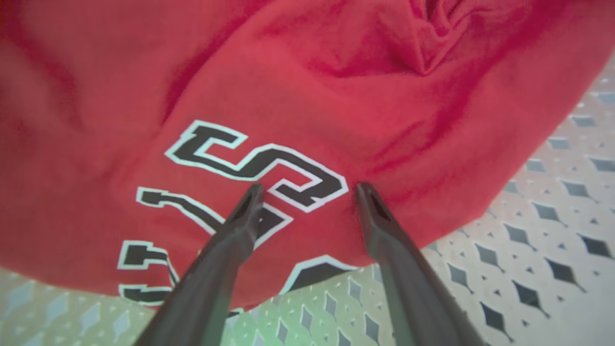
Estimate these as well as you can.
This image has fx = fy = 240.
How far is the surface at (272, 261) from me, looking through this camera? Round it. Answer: 12 cm.
